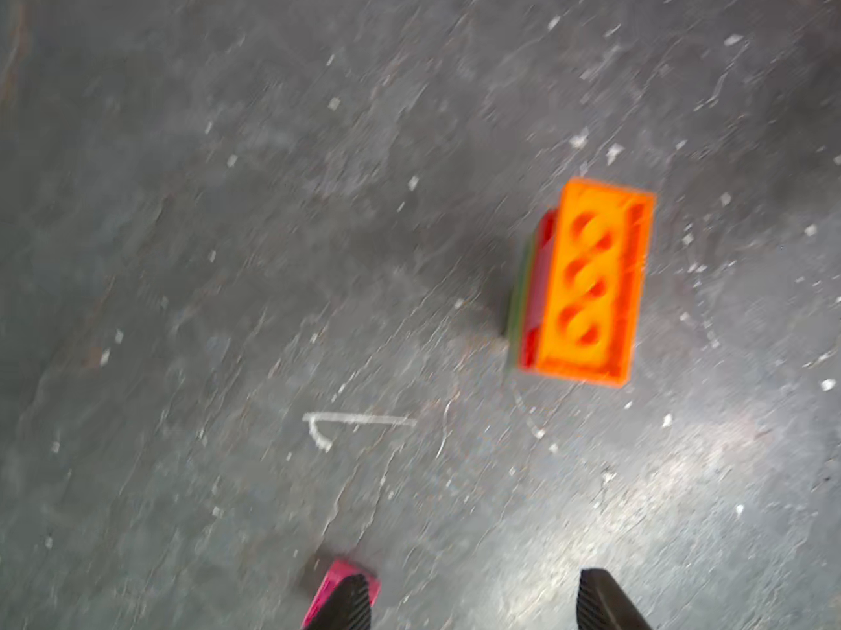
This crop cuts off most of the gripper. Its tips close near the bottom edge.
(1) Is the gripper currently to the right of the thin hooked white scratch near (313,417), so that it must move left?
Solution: yes
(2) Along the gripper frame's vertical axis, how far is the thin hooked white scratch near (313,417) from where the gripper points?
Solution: 0.066 meters down
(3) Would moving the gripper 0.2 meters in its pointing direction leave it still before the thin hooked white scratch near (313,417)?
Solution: no
